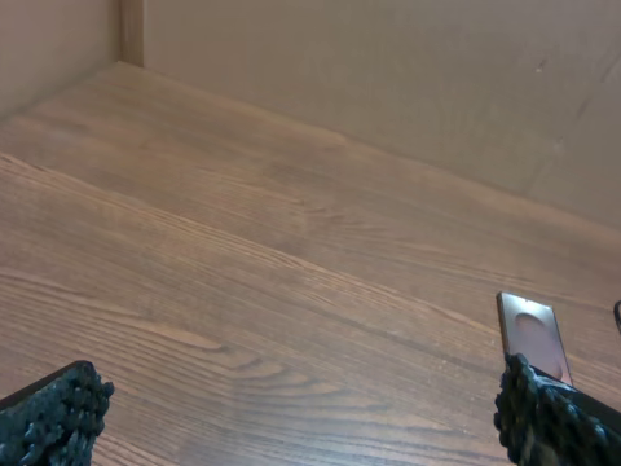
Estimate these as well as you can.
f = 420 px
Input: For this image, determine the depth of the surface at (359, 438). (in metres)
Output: 0.406 m.
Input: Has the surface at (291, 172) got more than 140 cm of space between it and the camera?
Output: No.
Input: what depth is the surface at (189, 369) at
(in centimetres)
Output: 41.7 cm.
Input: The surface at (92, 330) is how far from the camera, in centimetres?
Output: 42.3 cm.
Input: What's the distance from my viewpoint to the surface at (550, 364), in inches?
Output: 20.6 in.
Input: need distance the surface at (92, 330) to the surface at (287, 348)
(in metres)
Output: 0.203 m.
